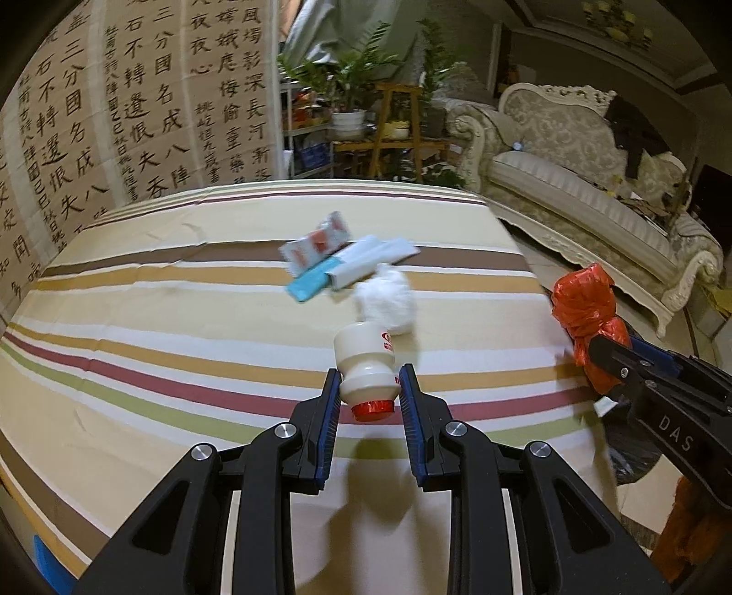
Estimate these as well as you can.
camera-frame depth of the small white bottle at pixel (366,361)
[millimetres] 112 mm
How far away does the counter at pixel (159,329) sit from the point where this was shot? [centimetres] 17.9 cm
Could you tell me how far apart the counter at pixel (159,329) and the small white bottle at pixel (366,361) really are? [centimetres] 18.0 cm
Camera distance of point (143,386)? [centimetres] 14.5 cm
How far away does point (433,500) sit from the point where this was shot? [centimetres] 11.5 cm
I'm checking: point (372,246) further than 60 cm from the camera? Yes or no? no
